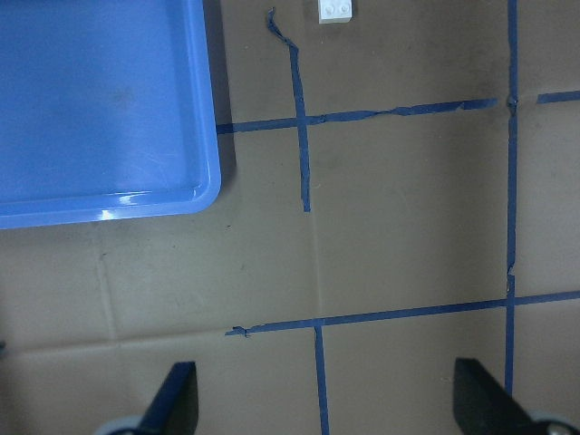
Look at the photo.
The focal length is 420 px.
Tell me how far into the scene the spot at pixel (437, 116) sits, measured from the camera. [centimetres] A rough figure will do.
47
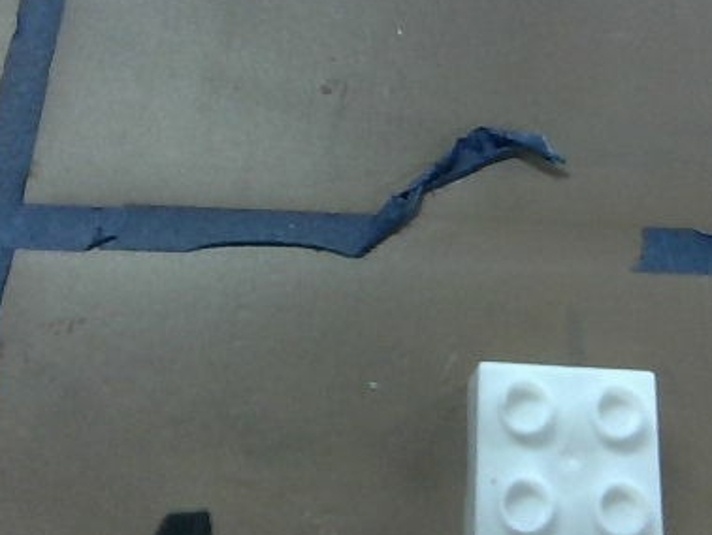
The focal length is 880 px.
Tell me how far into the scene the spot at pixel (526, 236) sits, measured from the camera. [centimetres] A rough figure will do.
18
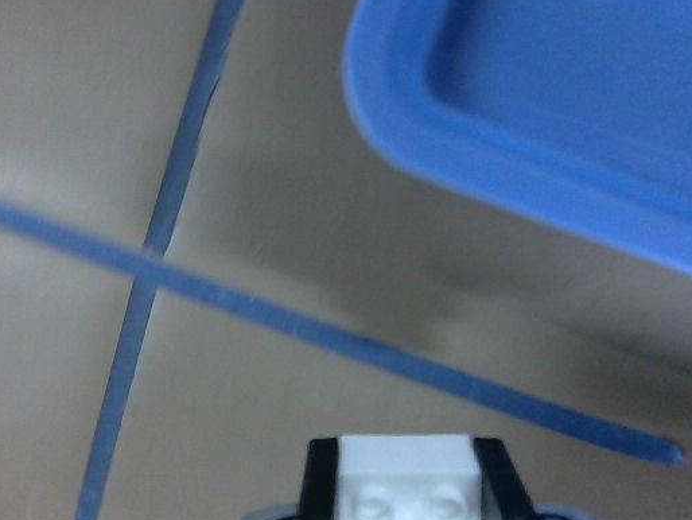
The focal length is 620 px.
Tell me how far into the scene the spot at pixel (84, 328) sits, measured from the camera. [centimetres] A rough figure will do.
26
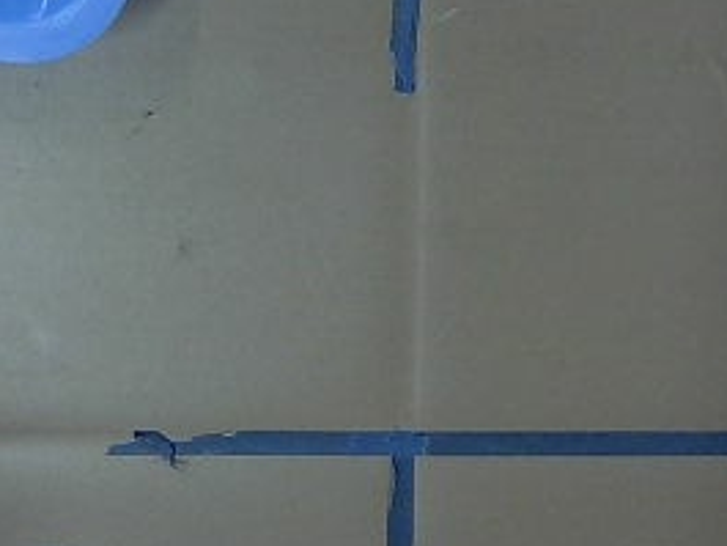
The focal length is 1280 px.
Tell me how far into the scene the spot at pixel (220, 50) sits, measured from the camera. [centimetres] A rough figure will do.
45
